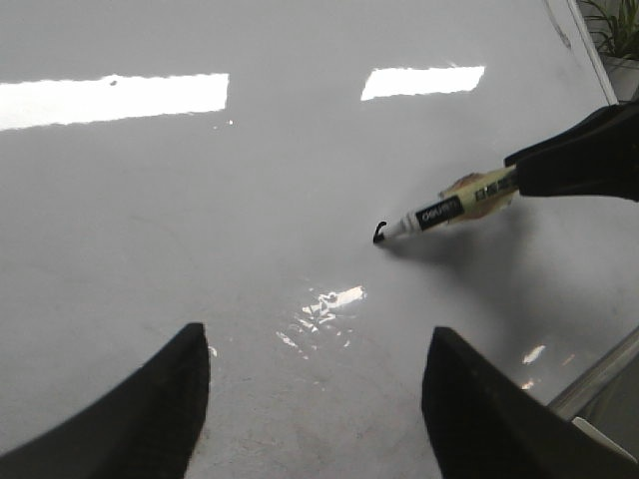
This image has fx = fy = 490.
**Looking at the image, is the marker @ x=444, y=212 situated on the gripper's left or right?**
right

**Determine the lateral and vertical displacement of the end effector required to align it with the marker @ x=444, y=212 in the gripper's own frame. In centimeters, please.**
right by 8 cm, then down by 3 cm

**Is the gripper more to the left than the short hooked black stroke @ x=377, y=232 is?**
yes

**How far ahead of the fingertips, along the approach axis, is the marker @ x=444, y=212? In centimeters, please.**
around 19 cm

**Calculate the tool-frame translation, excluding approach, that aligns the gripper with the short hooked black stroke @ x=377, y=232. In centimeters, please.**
right by 4 cm, then down by 5 cm

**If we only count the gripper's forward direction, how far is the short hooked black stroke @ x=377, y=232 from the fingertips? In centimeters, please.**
around 20 cm

